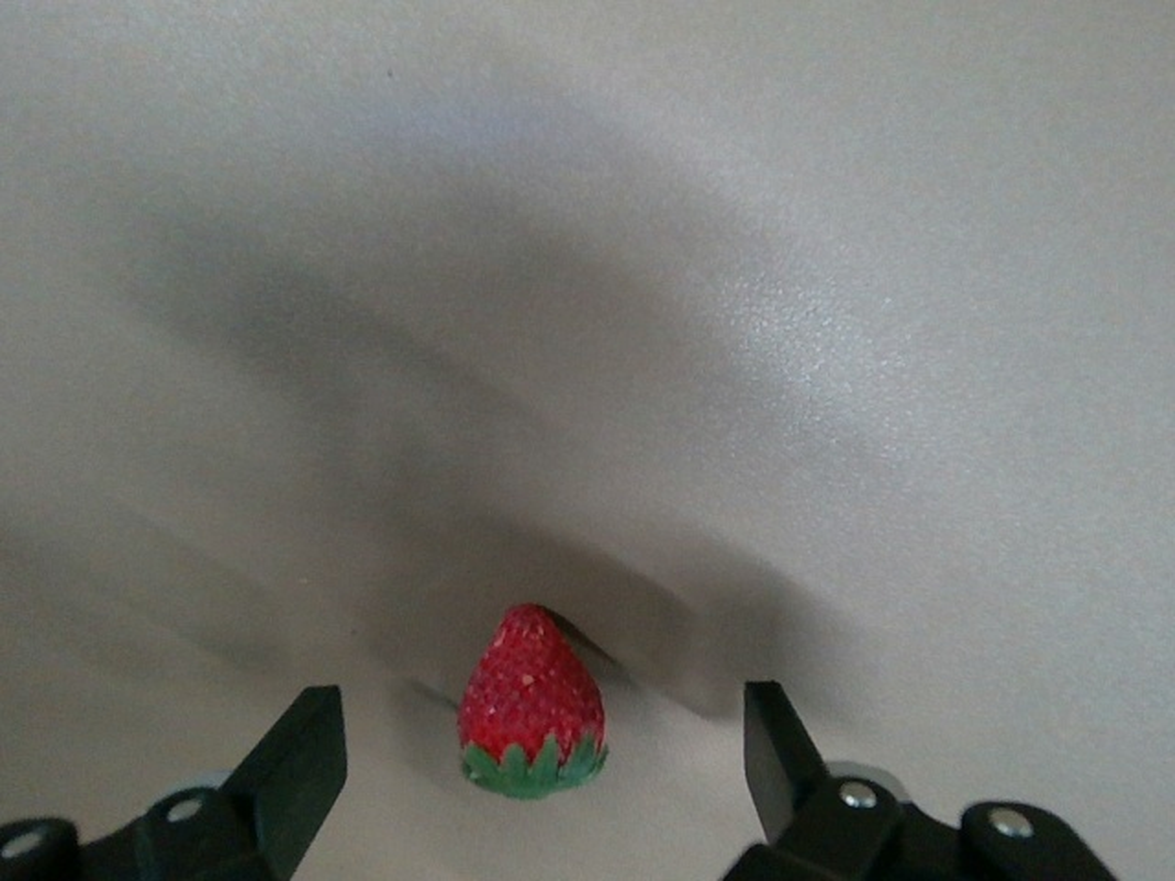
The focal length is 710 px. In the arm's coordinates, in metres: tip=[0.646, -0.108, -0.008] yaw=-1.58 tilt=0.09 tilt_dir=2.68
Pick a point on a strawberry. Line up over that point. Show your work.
Strawberry: pixel (533, 707)
Going straight down, the gripper lands at: (545, 701)
Gap right in the image: about 0.001 m
Gap up in the image: about 0.015 m
Image right, in the arm's axes = (cos(yaw), sin(yaw)) = (cos(-1.58), sin(-1.58)) = (-0.009, -1.000)
Image up, in the arm's axes = (-sin(yaw), cos(yaw)) = (1.000, -0.009)
Move = gap right * image right + gap up * image up = 0.001 * (-0.009, -1.000) + 0.015 * (1.000, -0.009) = (0.015, -0.001) m
New position = tip + move = (0.646, -0.108) + (0.015, -0.001) = (0.661, -0.109) m
Length of the move = sqrt(0.015^2 + (-0.001)^2) = 0.015 m
Lined up before the move (within 0.02 m)? 0.015 < 0.02, so yes
